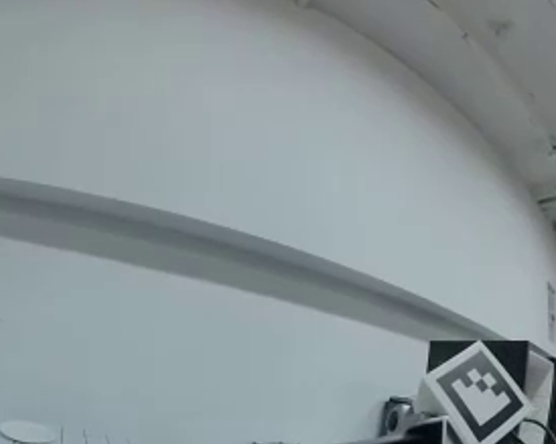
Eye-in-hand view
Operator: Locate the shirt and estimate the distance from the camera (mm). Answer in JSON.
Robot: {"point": null, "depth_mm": null}
Operator: How far is the plate from where the picture was taken? (in mm) Roughly is fine. Answer in JSON.
Robot: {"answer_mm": 437}
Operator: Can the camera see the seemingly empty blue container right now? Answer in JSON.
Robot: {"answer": false}
Operator: From where this photo was taken, how far away is point (238, 136)? (in mm) Roughly is fine. Answer in JSON.
Robot: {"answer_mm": 1192}
